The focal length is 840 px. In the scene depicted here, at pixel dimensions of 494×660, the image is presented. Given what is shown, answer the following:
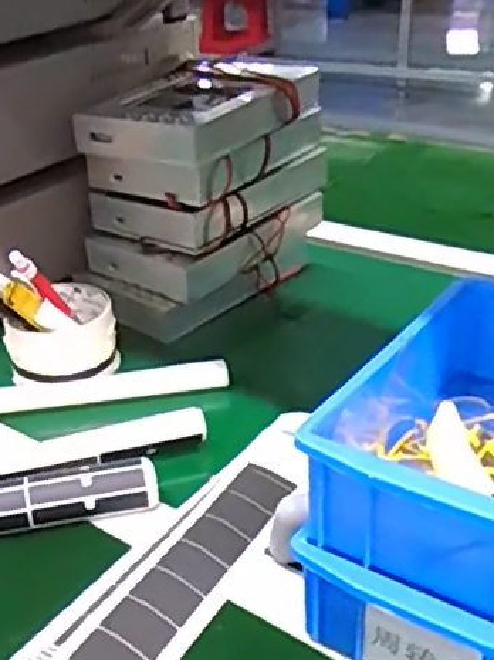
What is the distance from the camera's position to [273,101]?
727 mm

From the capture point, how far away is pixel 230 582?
0.454 m

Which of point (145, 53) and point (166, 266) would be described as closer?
point (166, 266)

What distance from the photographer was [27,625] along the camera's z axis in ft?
1.397

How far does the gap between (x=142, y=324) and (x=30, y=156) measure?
17.8 cm

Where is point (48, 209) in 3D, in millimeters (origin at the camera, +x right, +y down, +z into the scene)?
(-175, -106, 733)

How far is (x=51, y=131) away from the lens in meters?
0.739

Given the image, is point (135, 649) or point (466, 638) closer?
point (466, 638)

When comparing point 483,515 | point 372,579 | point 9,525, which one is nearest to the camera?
point 483,515

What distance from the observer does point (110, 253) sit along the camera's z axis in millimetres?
740

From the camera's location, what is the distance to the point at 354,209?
1043 mm

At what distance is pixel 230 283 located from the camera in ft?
2.412

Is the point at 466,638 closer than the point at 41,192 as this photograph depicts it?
Yes

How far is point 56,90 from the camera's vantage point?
727mm

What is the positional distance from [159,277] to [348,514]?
380 mm

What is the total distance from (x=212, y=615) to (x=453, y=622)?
0.137 metres

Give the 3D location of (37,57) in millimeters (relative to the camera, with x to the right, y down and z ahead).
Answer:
(-176, -228, 703)

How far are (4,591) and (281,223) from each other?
43.2 cm

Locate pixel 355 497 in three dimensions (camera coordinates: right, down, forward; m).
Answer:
(0.047, 0.073, 0.364)

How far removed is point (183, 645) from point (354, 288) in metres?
0.488

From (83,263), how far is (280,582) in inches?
15.98

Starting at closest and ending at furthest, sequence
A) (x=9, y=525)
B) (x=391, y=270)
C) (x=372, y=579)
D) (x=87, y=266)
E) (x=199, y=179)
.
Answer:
(x=372, y=579), (x=9, y=525), (x=199, y=179), (x=87, y=266), (x=391, y=270)

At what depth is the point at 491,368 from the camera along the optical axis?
1.705 feet
